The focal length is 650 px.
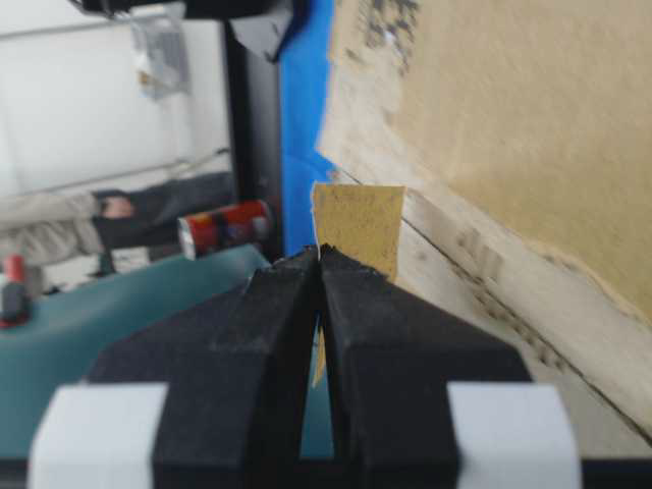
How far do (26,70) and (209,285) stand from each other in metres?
3.074

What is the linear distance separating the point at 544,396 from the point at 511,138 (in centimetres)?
11.1

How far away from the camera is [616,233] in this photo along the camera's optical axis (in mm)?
140

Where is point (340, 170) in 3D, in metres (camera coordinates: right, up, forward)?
(0.011, 0.028, 0.267)

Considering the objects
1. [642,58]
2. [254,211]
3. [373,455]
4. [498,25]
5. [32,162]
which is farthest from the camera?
[32,162]

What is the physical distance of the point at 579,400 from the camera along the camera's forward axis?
0.163 metres

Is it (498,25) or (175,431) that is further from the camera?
(498,25)

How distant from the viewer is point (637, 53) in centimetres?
12.8

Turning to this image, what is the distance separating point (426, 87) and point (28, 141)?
12.154ft

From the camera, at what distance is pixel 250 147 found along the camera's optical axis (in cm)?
85.2

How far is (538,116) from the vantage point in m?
0.156

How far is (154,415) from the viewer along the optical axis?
2.54 inches

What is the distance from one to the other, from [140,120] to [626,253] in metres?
3.828

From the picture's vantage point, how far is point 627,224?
5.40 inches

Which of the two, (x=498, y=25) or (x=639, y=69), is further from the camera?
(x=498, y=25)

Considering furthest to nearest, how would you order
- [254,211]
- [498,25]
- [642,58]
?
1. [254,211]
2. [498,25]
3. [642,58]

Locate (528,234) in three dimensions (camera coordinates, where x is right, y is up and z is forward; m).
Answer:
(0.055, 0.001, 0.168)

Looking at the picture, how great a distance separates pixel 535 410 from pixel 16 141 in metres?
3.819

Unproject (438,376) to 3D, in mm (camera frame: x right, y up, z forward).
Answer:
(13, -15, 70)

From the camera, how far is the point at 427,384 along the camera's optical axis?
69mm

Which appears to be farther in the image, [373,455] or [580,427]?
[580,427]

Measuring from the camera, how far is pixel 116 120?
12.105ft

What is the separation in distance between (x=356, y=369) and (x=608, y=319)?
3.88 inches
